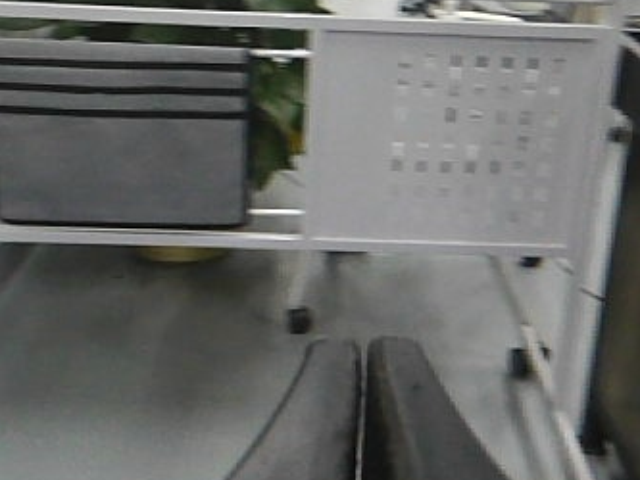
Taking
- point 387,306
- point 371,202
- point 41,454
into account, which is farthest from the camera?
point 387,306

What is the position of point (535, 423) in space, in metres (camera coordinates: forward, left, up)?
(1.909, -0.425, -0.362)

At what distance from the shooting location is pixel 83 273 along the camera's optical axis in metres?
2.400

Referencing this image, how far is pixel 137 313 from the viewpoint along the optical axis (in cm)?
222.3

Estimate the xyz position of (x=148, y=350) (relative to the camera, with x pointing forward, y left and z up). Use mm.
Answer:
(2084, 363, -234)

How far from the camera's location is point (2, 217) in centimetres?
156.1

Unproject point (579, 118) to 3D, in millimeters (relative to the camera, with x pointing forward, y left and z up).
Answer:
(1546, -426, 200)

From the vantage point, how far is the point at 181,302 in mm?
2286

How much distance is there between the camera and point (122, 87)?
58.21 inches

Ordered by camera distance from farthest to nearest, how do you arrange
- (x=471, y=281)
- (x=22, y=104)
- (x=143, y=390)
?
(x=471, y=281)
(x=143, y=390)
(x=22, y=104)

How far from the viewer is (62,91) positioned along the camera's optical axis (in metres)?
1.478

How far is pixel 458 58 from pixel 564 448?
713 millimetres

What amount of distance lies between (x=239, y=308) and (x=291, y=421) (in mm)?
2201

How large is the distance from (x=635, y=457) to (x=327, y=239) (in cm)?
60.3

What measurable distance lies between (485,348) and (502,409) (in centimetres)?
24.9

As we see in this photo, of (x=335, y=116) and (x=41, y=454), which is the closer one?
(x=335, y=116)

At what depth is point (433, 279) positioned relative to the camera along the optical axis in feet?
8.203

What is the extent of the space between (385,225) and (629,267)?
1.340 feet

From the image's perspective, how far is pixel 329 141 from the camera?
154.7 centimetres

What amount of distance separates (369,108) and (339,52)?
0.105 metres

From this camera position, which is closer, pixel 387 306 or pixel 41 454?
pixel 41 454

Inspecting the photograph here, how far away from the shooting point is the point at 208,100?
4.888 ft
